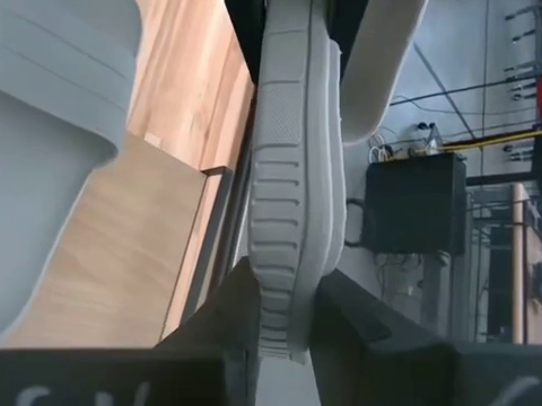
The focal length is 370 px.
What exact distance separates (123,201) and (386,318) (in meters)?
0.249

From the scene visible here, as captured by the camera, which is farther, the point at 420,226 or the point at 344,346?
the point at 420,226

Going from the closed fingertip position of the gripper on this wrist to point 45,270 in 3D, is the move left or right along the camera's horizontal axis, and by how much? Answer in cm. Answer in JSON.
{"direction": "left", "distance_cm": 13.9}

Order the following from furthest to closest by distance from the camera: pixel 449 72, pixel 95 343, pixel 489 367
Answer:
1. pixel 449 72
2. pixel 95 343
3. pixel 489 367

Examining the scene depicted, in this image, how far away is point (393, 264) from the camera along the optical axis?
2.851 m

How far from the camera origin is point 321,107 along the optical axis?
9.8cm

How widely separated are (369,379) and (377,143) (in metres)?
2.865

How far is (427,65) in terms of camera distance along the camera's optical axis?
11.673 feet

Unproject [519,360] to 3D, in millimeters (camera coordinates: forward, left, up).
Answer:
(36, -24, -15)

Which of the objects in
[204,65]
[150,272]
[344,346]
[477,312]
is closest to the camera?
[344,346]

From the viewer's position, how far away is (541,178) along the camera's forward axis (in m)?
2.555

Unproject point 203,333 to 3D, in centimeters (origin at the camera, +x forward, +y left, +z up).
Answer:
(6.1, 1.1, -2.2)

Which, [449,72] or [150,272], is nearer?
[150,272]

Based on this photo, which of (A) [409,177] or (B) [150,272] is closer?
(B) [150,272]

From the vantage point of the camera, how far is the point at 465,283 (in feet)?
8.956

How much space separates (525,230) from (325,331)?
2749mm

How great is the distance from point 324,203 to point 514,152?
20.238 ft

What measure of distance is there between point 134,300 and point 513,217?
2.648m

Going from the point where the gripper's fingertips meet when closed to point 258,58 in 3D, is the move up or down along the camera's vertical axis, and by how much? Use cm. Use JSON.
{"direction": "up", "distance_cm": 7.0}

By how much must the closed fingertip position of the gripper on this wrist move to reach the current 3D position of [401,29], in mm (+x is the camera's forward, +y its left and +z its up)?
(17, -40, 78)

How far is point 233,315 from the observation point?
0.222ft

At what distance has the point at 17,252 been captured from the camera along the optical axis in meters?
0.199

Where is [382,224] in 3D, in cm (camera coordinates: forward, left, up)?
(247.1, -73.4, -14.7)

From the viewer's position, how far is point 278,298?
0.086 meters

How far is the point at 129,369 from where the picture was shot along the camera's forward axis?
33 millimetres

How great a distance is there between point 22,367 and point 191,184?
299mm

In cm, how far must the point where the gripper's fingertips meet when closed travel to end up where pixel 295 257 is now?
2.6
